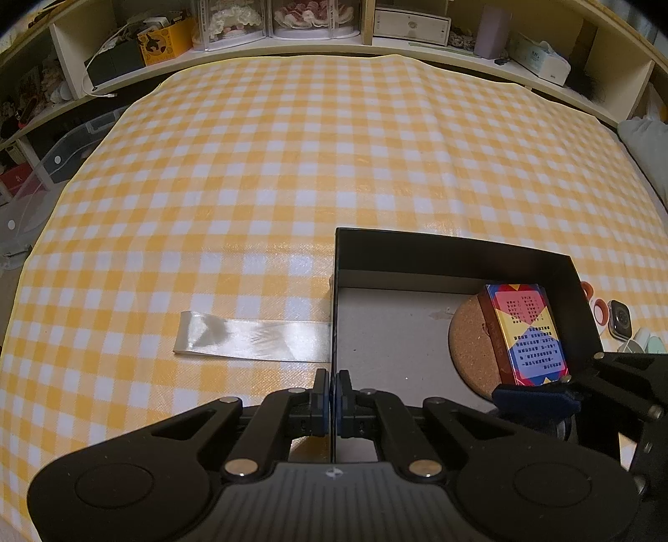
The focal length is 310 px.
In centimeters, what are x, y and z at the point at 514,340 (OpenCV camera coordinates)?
(13.8, 2.8, 20.7)

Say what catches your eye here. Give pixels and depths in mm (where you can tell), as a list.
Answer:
- round cork coaster (469, 354): 222 mm
- shiny ribbon (250, 336): 227 mm
- colourful card box (528, 334): 210 mm
- black box (451, 244): 206 mm
- smartwatch (620, 322)

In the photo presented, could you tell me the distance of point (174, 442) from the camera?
0.064 m

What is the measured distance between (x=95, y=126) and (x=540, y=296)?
0.887 m

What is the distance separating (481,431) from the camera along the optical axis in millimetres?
76

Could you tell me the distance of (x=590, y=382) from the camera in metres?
0.113

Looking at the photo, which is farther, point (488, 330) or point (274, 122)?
point (274, 122)

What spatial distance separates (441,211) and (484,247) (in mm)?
104

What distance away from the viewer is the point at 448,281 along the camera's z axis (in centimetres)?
24.0

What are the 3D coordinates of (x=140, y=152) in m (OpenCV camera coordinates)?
(-0.250, -0.197, 0.314)

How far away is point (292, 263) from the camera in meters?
0.259

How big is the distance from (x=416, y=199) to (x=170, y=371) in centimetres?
27.8

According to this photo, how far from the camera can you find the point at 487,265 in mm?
222

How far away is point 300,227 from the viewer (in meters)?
0.277

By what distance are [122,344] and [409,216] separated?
287 millimetres

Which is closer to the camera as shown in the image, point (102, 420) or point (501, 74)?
point (102, 420)

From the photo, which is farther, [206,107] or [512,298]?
[206,107]

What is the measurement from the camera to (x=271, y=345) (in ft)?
0.742
